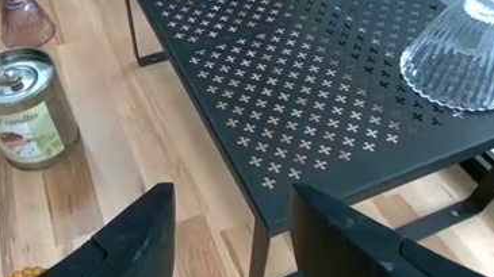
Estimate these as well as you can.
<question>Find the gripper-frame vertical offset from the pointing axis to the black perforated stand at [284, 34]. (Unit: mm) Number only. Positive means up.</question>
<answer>4</answer>
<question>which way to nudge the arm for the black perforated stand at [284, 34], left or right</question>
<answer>right</answer>
